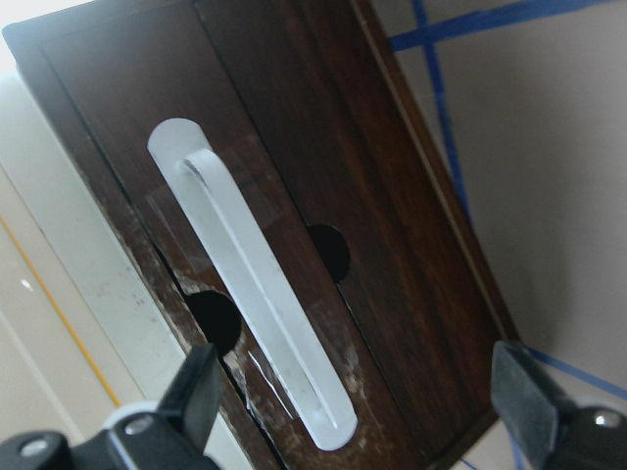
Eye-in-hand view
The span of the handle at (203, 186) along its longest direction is 8.2 inches.
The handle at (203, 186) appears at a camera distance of 8.4 inches.
